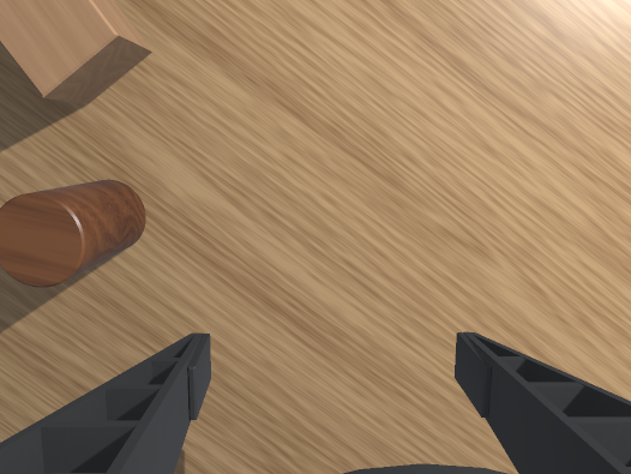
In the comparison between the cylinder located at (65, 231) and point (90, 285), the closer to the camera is the cylinder located at (65, 231).
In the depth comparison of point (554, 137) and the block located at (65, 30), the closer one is the block located at (65, 30).
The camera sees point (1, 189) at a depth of 22.1cm.
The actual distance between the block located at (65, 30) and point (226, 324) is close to 13.3cm.
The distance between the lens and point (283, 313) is 22.8cm.
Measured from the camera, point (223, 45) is 20.7cm away.
